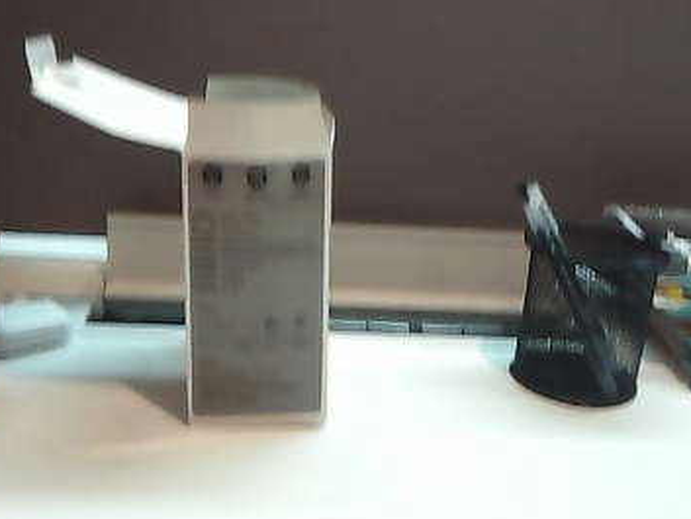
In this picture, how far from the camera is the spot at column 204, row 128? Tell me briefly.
The range from the camera to the spot at column 204, row 128 is 0.456m.

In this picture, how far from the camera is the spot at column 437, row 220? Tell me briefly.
The range from the camera to the spot at column 437, row 220 is 0.761m.

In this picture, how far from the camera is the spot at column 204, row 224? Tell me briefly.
The range from the camera to the spot at column 204, row 224 is 0.467m.

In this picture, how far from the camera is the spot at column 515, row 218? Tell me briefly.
The range from the camera to the spot at column 515, row 218 is 0.765m.

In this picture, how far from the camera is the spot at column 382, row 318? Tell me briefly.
The range from the camera to the spot at column 382, row 318 is 0.684m.

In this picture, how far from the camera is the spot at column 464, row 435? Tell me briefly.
The range from the camera to the spot at column 464, row 435 is 0.524m.

